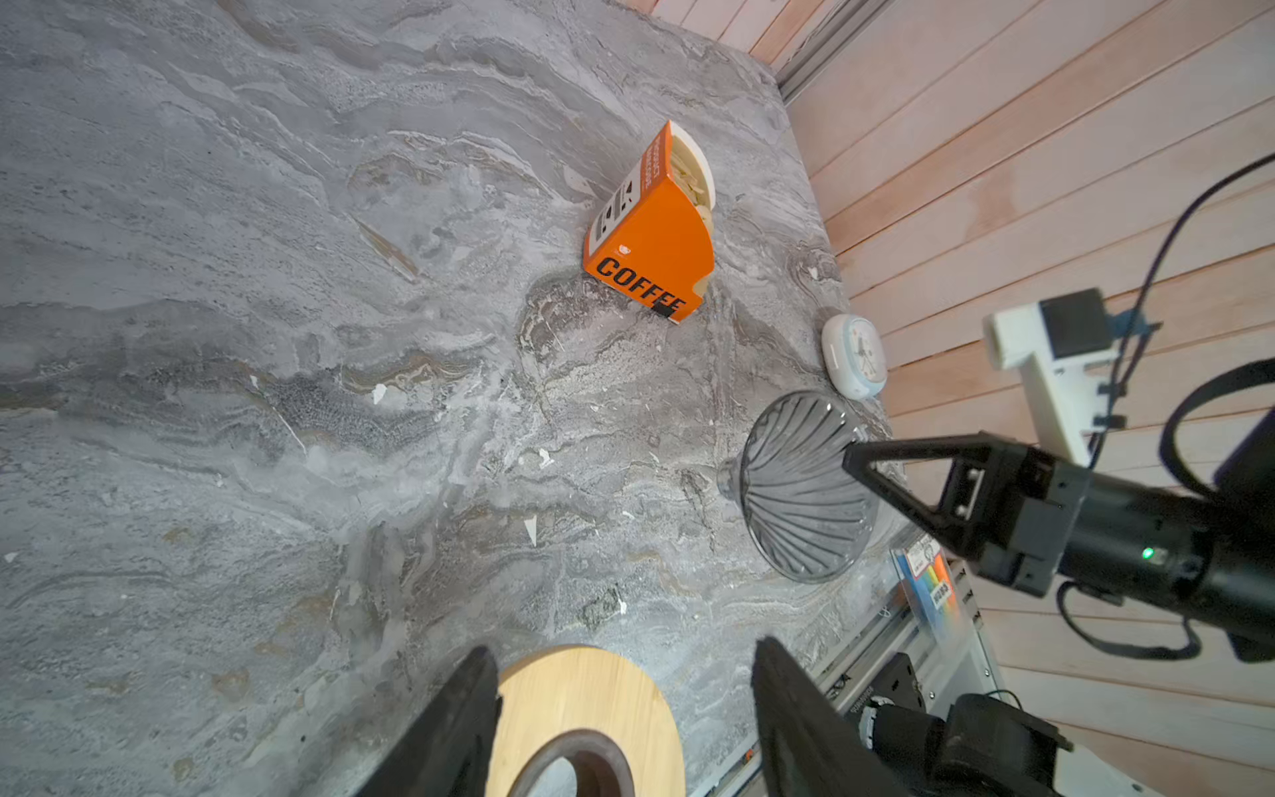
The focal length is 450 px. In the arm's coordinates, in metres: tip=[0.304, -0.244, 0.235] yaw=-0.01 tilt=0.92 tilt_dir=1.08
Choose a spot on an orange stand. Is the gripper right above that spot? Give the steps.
Orange stand: at (655, 236)
Where the gripper would land: (425, 604)
Gap right in the image ≈ 0.124 m
Gap up in the image ≈ 0.250 m
Image right, in the arm's axes = (cos(yaw), sin(yaw)) = (cos(-0.01), sin(-0.01)) = (1.000, -0.010)
Image up, in the arm's axes = (-sin(yaw), cos(yaw)) = (0.010, 1.000)
Move = gap right * image right + gap up * image up = 0.124 * (1.000, -0.010) + 0.250 * (0.010, 1.000) = (0.127, 0.249) m
Goal = tip + move = (0.304, -0.244) + (0.127, 0.249) = (0.431, 0.005) m
Distance to move = sqrt(0.127^2 + 0.249^2) = 0.280 m
Lined up (within 0.02 m)? 0.280 >= 0.02, so no
